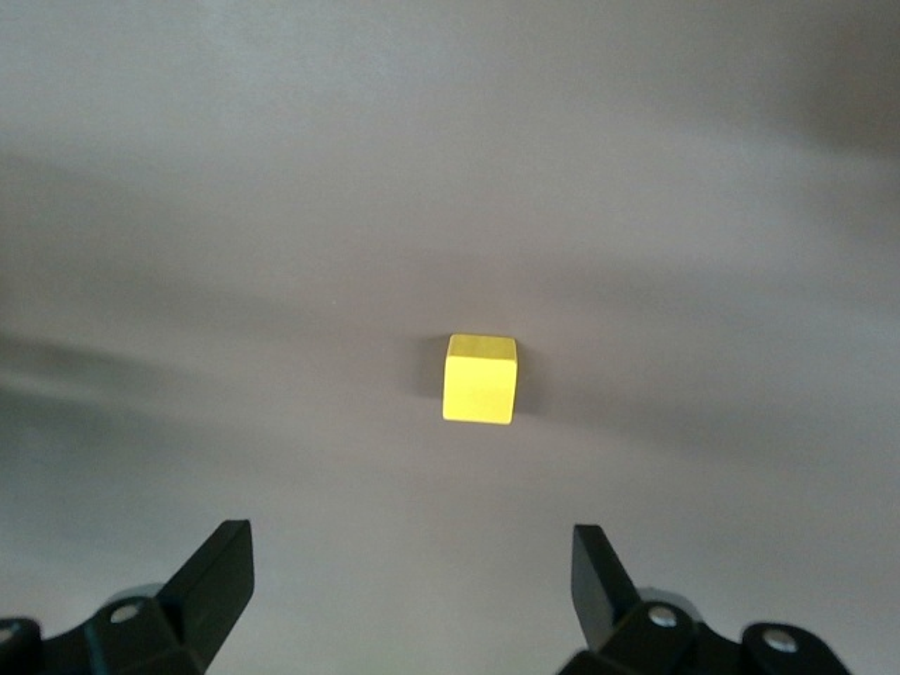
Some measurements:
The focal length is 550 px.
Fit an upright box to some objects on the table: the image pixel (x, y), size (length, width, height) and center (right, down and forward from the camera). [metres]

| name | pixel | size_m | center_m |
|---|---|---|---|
| yellow cube | [480, 371] | [0.052, 0.049, 0.050] | [0.022, 0.026, 0.401] |

